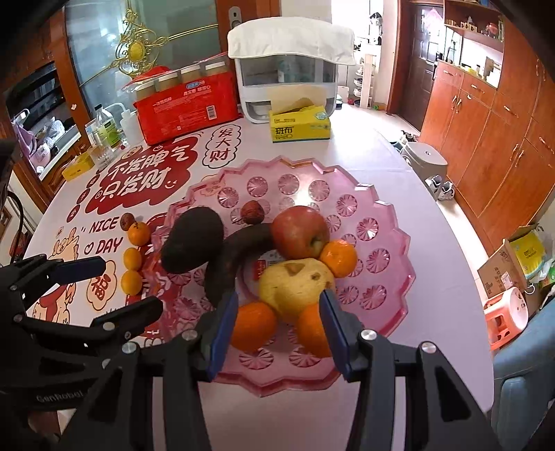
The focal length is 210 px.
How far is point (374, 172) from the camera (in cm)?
36.5
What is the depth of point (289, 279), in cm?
18.0
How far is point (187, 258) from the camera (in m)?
0.192
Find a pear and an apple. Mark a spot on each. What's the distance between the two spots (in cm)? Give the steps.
Pear: at (295, 284), depth ≈ 17.5 cm
Apple: at (300, 232), depth ≈ 21.7 cm
Gap in the image plane ≈ 4.6 cm
Depth gap = 21.7 − 17.5 = 4.2 cm
Total distance = √(gap in the image plane² + depth gap²) = √(4.6² + 4.2²) = 6.2 cm
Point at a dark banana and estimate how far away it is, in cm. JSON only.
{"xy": [229, 260], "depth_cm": 22.5}
